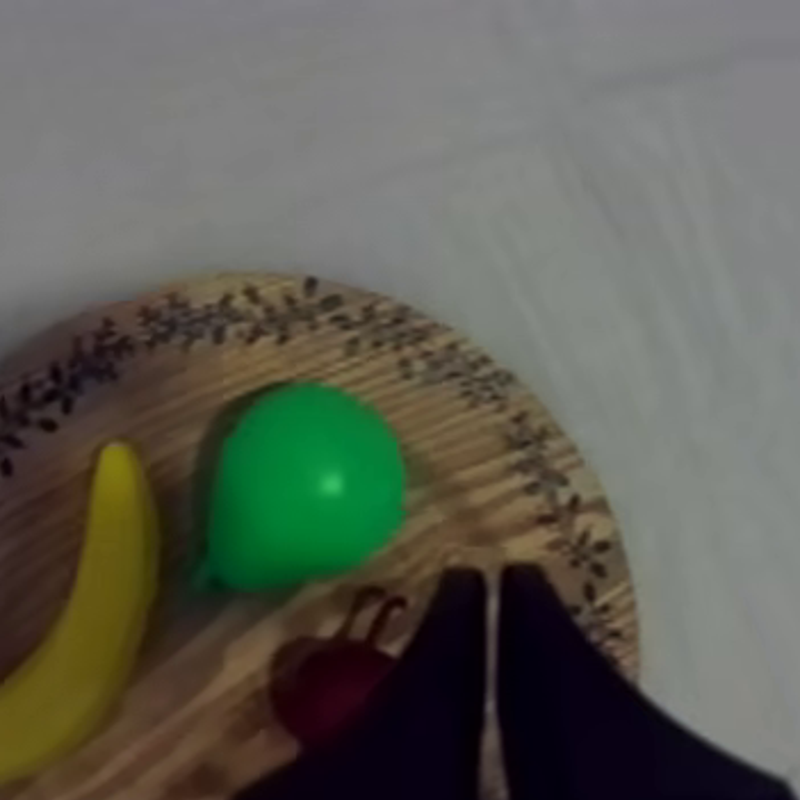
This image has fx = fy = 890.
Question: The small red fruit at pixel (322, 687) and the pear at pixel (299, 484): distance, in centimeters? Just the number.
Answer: 8.0

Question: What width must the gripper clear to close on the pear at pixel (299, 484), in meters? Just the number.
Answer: 0.070

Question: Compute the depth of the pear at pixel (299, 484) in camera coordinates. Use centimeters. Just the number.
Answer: 30.2

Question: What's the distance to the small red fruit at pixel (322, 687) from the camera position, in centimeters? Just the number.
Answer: 31.9

